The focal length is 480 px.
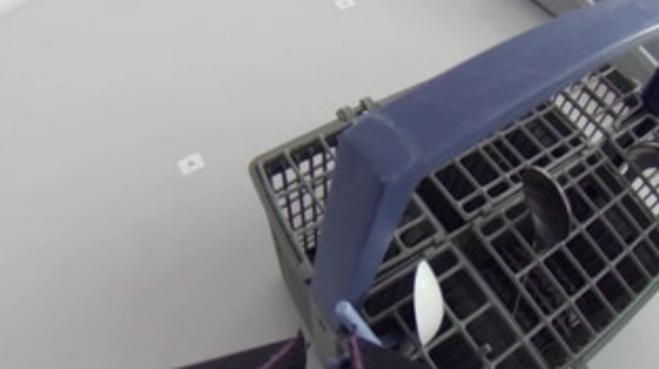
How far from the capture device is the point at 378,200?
9.7 centimetres

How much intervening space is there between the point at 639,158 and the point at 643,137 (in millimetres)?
25

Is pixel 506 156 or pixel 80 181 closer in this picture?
pixel 506 156

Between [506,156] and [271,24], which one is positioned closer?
[506,156]

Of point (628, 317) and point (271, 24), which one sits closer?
point (628, 317)

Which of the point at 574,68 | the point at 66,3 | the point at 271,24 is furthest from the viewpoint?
the point at 66,3

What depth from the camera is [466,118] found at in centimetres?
9.6

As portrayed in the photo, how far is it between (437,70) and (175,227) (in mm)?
256

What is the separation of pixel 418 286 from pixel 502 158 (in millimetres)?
87

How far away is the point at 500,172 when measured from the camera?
199 mm

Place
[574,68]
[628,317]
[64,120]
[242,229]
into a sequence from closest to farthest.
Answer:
[574,68], [628,317], [242,229], [64,120]

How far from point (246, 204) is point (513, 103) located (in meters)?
0.253

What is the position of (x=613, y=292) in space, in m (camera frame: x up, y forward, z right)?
(-0.044, 0.173, 0.121)

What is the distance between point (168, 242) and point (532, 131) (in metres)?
0.239

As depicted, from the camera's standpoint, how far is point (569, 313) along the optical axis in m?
0.166

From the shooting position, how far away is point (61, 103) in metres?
0.388

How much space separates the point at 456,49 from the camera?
424 mm

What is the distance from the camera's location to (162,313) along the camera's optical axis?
28.5cm

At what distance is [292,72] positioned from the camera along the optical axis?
1.320 feet

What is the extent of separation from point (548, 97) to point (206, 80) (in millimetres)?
341

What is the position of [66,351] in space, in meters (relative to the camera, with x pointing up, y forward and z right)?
(-0.107, 0.268, -0.177)

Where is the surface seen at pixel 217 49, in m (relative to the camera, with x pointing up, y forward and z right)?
(0.126, 0.420, -0.104)

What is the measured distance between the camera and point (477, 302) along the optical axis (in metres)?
0.169
